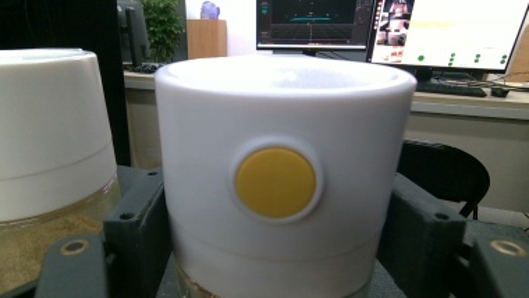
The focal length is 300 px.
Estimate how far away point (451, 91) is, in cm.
131.4
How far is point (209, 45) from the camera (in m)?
4.305
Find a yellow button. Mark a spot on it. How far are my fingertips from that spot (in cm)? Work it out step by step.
Where the fingertips would meet: at (264, 183), depth ≈ 11.2 cm
Yellow button: at (276, 176), depth ≈ 5.5 cm
Ahead = object depth - fingertip depth = 5.5 - 11.2 = -5.7 cm
Right of the fingertips ≈ -0.2 cm
Down from the fingertips ≈ -0.5 cm
Distance = sqrt(ahead^2 + right^2 + down^2) = sqrt((-5.7)^2 + (-0.2)^2 + (-0.5)^2) = 5.7 cm
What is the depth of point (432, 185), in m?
0.759
